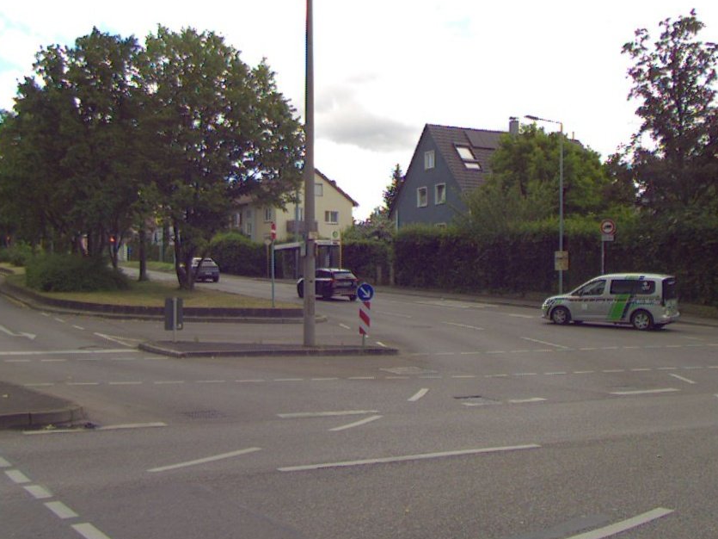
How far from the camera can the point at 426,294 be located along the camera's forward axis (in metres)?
41.6

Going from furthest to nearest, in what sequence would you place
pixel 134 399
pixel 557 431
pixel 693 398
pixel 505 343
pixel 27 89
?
1. pixel 27 89
2. pixel 505 343
3. pixel 693 398
4. pixel 134 399
5. pixel 557 431

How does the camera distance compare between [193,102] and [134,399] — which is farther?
[193,102]

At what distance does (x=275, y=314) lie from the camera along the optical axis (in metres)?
28.9

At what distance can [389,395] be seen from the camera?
12196 mm

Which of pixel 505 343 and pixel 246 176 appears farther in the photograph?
pixel 246 176

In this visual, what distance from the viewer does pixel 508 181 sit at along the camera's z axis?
149 ft

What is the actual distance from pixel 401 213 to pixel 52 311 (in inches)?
1514

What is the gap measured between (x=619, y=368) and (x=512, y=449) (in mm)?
9165

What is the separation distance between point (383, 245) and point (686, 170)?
941 inches

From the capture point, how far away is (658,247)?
37073mm

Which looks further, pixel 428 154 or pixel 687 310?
pixel 428 154

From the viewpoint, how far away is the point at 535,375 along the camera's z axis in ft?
49.7

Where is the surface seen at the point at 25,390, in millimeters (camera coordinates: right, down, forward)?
(-4291, 1495, 10596)

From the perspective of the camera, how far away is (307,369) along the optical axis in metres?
15.0

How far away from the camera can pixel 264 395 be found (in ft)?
38.5

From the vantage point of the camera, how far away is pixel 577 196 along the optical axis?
5076cm

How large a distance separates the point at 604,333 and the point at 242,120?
1748 centimetres

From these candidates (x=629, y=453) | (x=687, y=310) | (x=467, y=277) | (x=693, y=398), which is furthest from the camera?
(x=467, y=277)

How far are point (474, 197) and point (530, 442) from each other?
3895 cm

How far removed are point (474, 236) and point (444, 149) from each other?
15.0 meters

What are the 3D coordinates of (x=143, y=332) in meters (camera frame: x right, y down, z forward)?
(-5.67, 1.59, 21.79)

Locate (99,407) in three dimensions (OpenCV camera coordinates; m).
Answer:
(-3.27, 1.66, 10.39)
